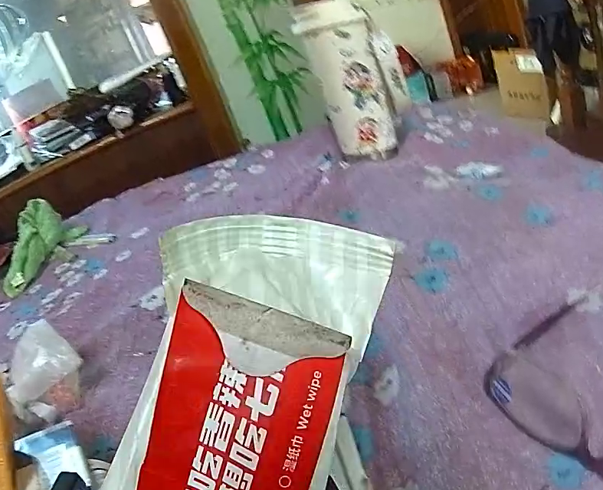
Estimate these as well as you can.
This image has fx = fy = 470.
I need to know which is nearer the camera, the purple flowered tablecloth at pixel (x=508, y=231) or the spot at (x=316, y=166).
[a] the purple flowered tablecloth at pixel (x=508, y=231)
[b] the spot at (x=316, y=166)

[a] the purple flowered tablecloth at pixel (x=508, y=231)

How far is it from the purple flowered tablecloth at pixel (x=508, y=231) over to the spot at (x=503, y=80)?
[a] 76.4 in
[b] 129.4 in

[b] 129.4 in

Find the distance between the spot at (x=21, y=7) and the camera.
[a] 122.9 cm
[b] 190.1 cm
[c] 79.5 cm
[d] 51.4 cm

[c] 79.5 cm

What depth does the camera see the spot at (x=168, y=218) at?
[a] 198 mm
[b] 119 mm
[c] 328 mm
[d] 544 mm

[d] 544 mm

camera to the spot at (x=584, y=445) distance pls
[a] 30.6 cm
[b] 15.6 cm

[b] 15.6 cm

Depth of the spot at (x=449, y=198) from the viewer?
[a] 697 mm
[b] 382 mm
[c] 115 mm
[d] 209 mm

[b] 382 mm

